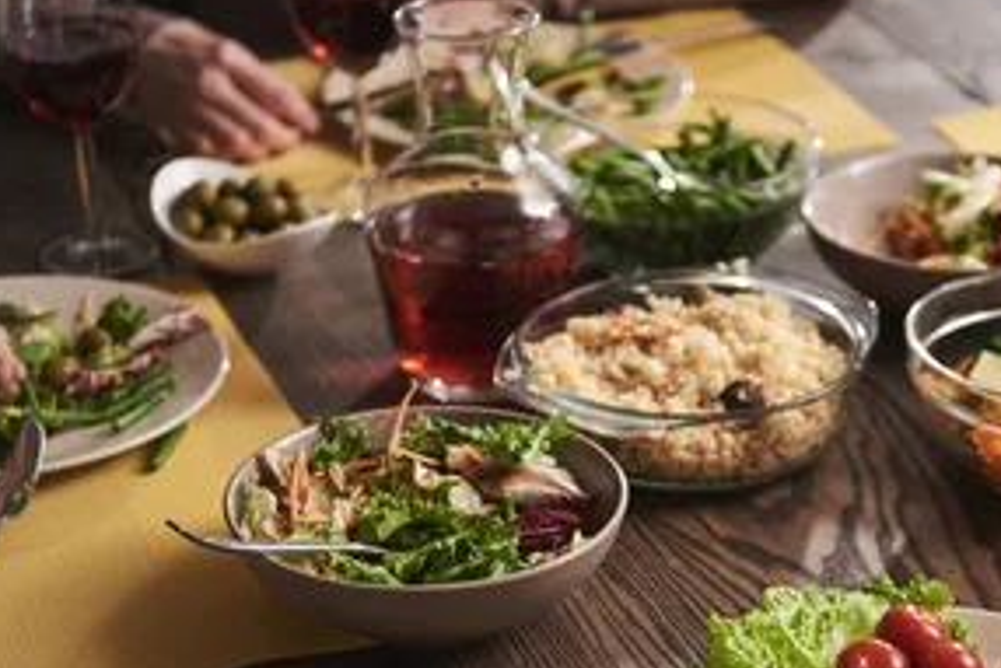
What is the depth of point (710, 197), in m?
1.96
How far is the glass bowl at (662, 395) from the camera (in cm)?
166.0
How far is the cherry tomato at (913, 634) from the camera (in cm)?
138.9
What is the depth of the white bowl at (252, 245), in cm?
198.1
